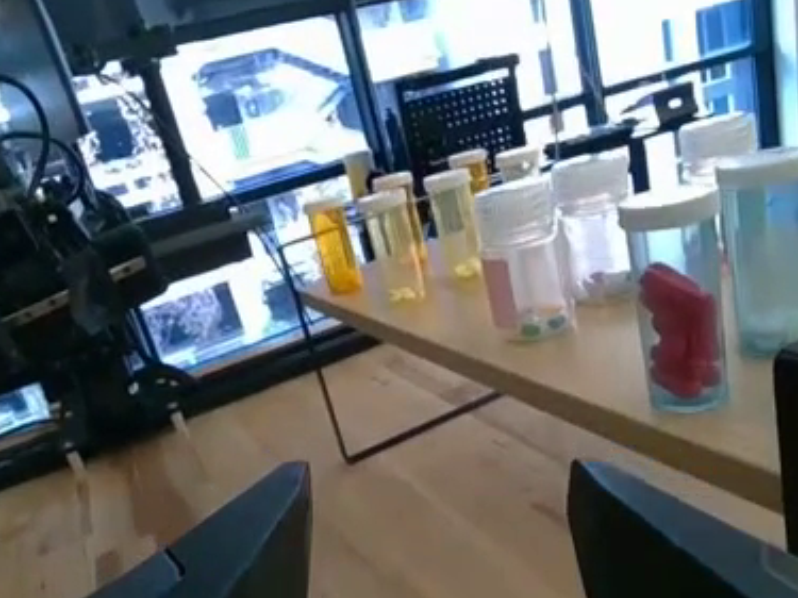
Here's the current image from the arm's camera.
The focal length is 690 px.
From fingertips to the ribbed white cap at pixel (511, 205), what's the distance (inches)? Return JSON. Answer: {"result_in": 7.4}
